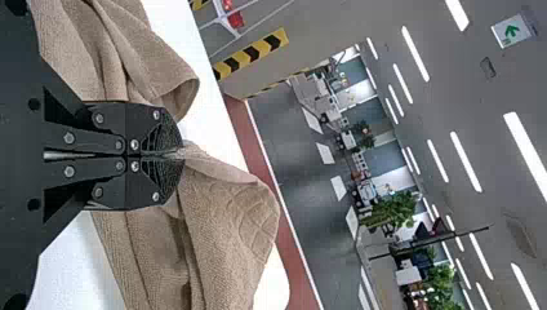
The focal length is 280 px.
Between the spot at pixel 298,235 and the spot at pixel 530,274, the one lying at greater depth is the spot at pixel 530,274.
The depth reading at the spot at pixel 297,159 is 4.46 metres.
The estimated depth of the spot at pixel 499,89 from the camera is 3.31 metres.
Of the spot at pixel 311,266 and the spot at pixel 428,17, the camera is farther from the spot at pixel 428,17.
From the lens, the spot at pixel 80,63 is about 0.26 metres away.
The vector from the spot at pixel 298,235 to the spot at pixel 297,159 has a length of 1.56 metres.
